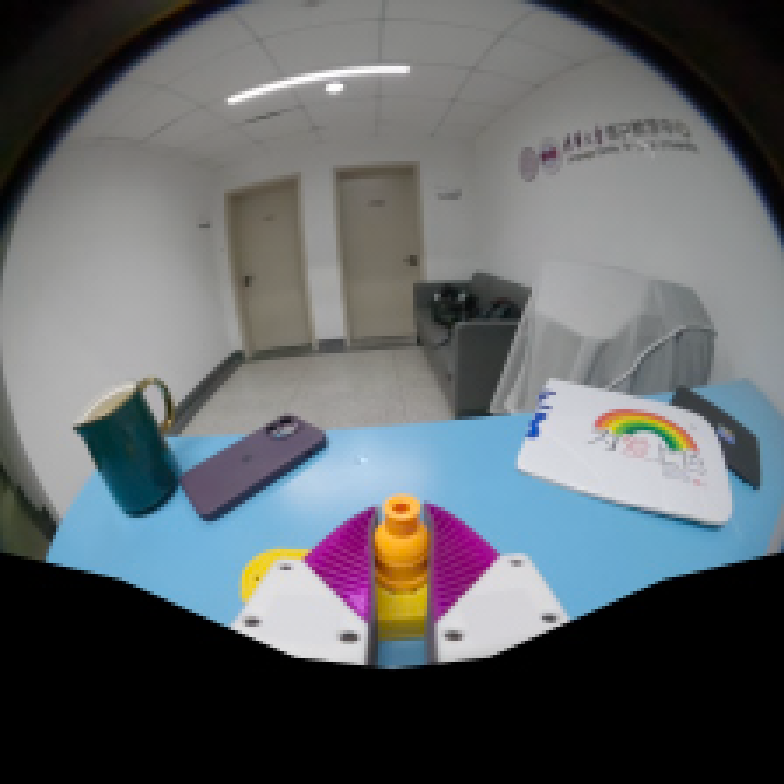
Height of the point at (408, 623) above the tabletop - 2.7 cm
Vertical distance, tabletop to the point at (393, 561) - 6.2 cm
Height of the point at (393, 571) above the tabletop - 5.2 cm
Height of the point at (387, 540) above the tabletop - 7.3 cm
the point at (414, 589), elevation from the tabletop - 3.5 cm
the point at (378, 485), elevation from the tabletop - 0.0 cm
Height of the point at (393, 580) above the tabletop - 4.4 cm
